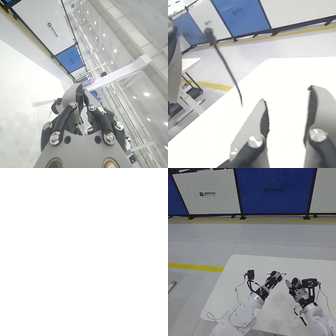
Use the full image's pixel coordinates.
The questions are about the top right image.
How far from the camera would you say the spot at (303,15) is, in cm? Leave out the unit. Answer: 220.5
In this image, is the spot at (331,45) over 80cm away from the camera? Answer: Yes.
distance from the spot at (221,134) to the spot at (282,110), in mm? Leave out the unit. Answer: 173
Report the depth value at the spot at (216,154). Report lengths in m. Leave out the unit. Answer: 0.398
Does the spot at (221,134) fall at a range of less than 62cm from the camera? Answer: Yes.
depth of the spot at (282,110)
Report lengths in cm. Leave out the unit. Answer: 39.2
